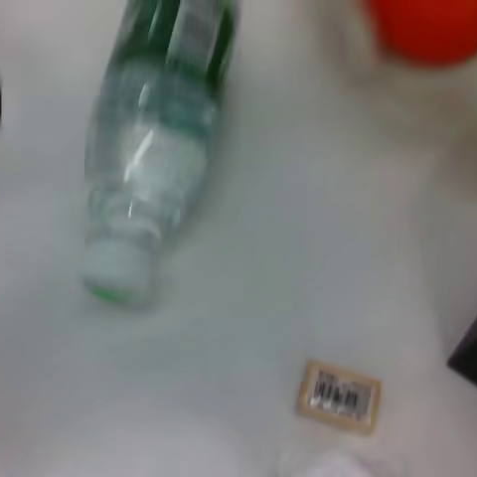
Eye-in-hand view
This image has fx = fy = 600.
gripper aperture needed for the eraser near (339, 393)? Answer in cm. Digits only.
3.3

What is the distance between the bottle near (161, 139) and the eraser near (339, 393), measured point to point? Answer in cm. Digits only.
13.5

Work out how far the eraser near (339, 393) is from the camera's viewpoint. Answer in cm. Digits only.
25.9

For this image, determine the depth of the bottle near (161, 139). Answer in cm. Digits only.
27.0

